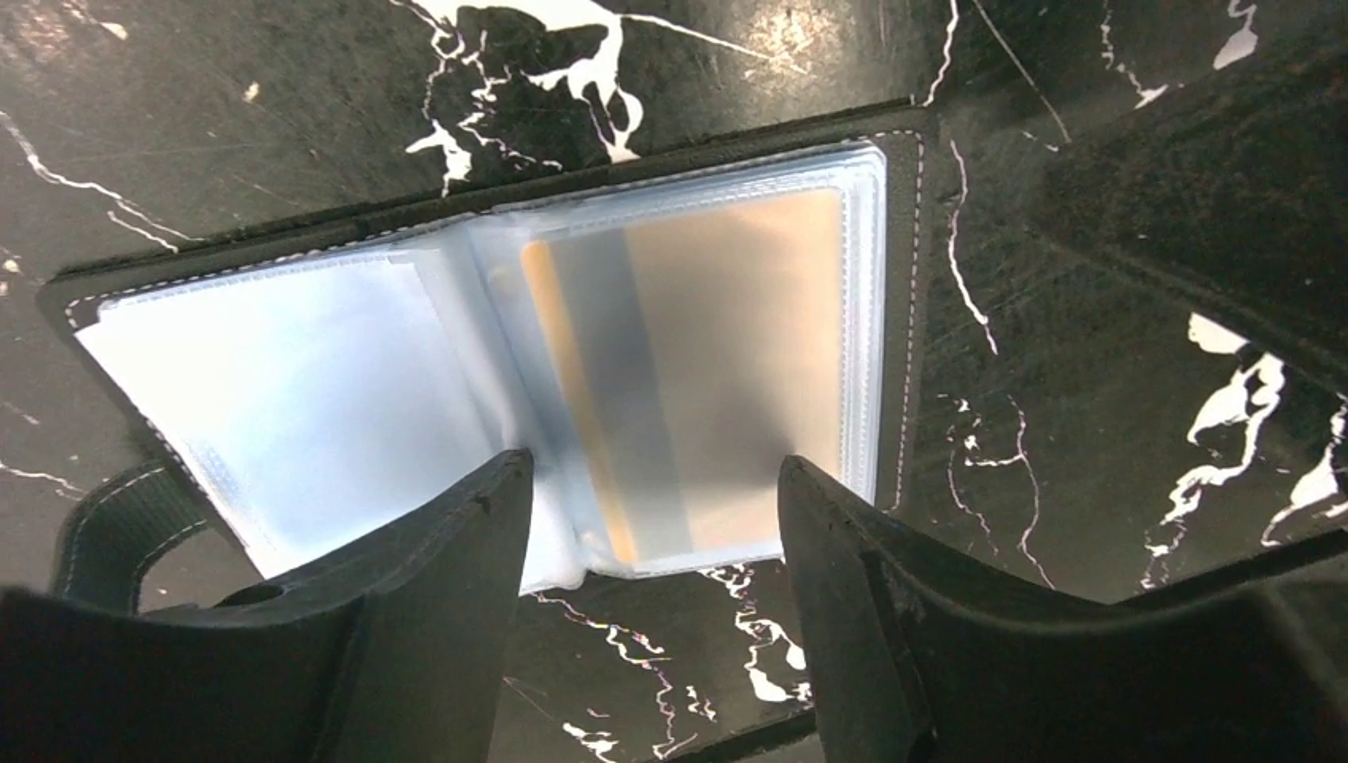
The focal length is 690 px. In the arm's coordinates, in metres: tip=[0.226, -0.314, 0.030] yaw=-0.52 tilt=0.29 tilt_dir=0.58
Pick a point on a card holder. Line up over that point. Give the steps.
Card holder: pixel (633, 326)
Going straight down, the gripper lands at: (646, 448)
Offset right in the image ≈ -0.002 m
Offset up in the image ≈ 0.032 m
Image right, in the arm's axes = (cos(yaw), sin(yaw)) = (cos(-0.52), sin(-0.52)) = (0.868, -0.497)
Image up, in the arm's axes = (-sin(yaw), cos(yaw)) = (0.497, 0.868)
Move = offset right × image right + offset up × image up = -0.002 × (0.868, -0.497) + 0.032 × (0.497, 0.868) = (0.014, 0.029) m
New position = tip + move = (0.226, -0.314) + (0.014, 0.029) = (0.240, -0.285) m
Distance to move = √(0.014² + 0.029²) = 0.032 m
Lined up already (within 0.02 m)? 0.032 ≥ 0.02, so no
